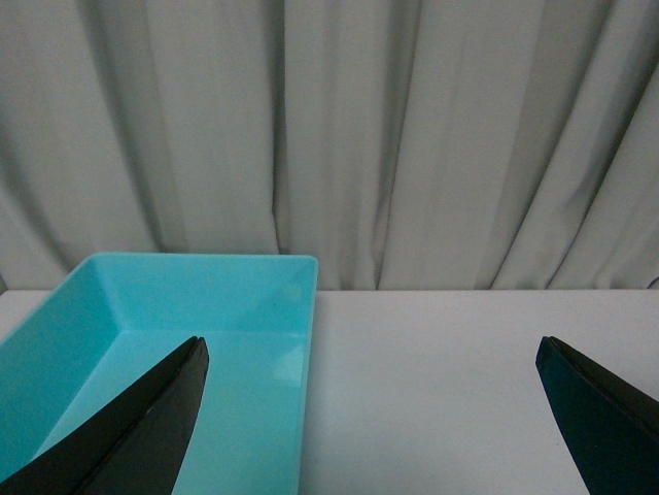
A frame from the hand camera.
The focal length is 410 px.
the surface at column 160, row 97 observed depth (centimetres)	40
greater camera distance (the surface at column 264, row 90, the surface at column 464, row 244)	surface at column 464, row 244
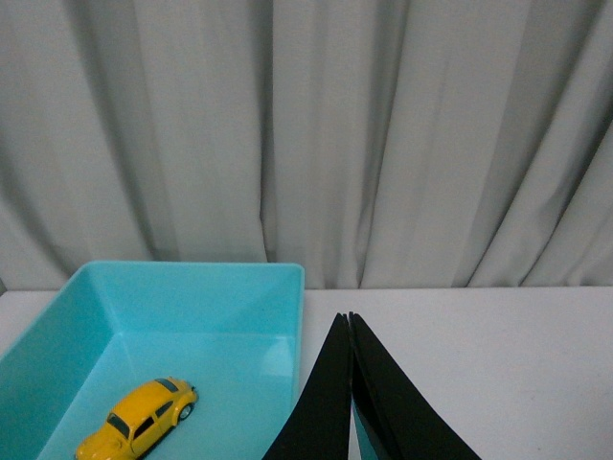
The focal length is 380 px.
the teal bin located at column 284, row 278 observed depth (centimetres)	41
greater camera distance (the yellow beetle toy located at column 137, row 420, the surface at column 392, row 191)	surface at column 392, row 191
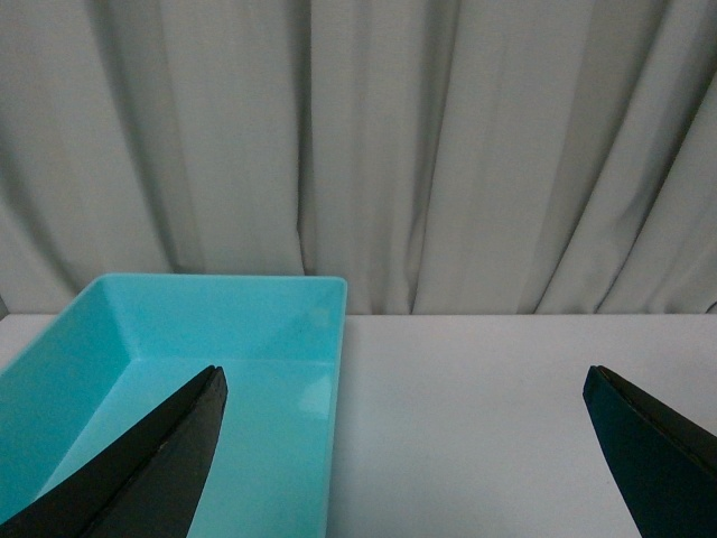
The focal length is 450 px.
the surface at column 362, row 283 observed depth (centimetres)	51
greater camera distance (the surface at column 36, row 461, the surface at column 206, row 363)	surface at column 206, row 363
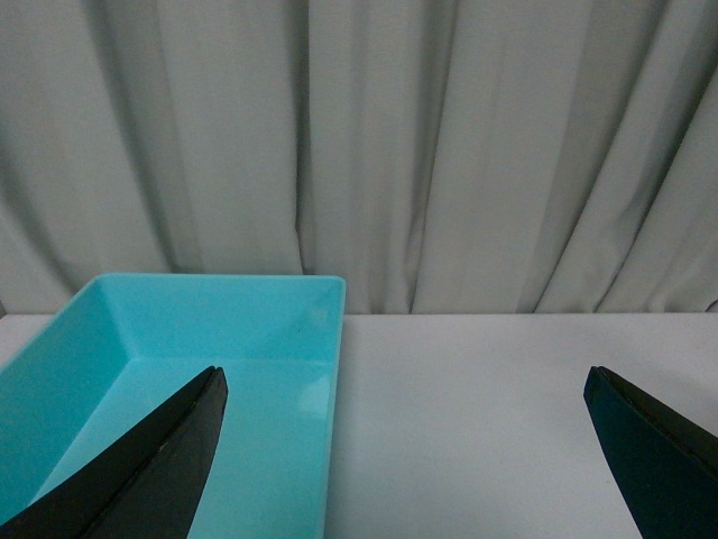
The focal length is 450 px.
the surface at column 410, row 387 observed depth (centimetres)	44
